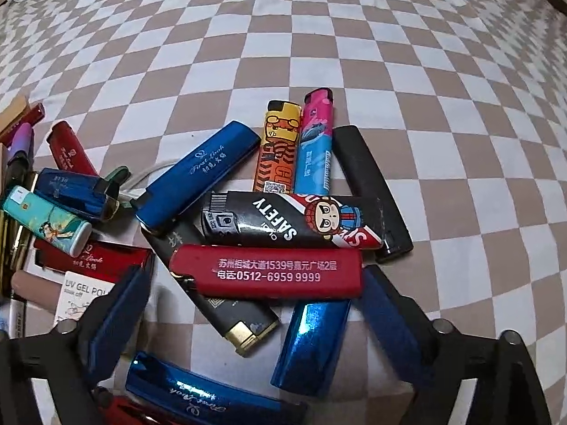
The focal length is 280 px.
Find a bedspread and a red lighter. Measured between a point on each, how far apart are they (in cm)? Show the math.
Bedspread: pixel (453, 69), depth ≈ 19.6 cm
Red lighter: pixel (235, 273), depth ≈ 11.0 cm
Offset across the image ≈ 24.1 cm
Depth offset = 19.6 − 11.0 = 8.6 cm
Total distance = √(offset across the image² + depth offset²) = √(24.1² + 8.6²) = 25.6 cm
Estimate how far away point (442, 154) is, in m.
0.15
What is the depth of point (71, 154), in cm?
16.0
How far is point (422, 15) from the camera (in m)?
0.25
